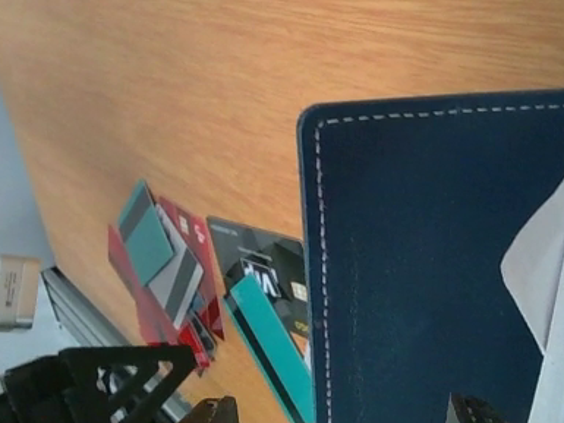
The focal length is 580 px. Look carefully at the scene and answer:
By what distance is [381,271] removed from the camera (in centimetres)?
12.1

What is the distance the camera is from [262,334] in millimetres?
314

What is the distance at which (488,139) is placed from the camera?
11.3 cm

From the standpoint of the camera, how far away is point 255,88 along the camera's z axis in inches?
9.34

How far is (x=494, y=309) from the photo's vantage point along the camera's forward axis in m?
0.13

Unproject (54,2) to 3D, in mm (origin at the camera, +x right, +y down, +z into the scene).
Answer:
(-144, -133, 383)

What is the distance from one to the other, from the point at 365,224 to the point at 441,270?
0.84 inches

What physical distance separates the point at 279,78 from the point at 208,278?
15.9cm

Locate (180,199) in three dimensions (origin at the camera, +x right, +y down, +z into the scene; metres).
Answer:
(-0.057, -0.007, 0.337)

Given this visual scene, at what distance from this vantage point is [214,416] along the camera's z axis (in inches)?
3.38

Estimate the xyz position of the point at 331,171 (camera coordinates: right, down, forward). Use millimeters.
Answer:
(10, -8, 112)

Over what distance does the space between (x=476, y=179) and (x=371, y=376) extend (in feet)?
0.17

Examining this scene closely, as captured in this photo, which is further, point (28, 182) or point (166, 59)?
point (28, 182)

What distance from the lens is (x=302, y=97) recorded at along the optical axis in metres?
0.21

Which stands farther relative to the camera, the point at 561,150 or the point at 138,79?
the point at 138,79

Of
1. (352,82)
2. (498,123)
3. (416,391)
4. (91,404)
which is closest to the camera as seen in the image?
(498,123)

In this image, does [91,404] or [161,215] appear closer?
[91,404]

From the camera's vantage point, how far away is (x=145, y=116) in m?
0.34

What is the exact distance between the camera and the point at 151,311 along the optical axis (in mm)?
458

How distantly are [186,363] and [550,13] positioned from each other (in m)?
0.30

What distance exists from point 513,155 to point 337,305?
0.05 m

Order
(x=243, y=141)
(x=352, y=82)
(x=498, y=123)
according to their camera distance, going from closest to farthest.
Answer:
(x=498, y=123), (x=352, y=82), (x=243, y=141)

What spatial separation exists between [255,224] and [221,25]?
0.09 meters
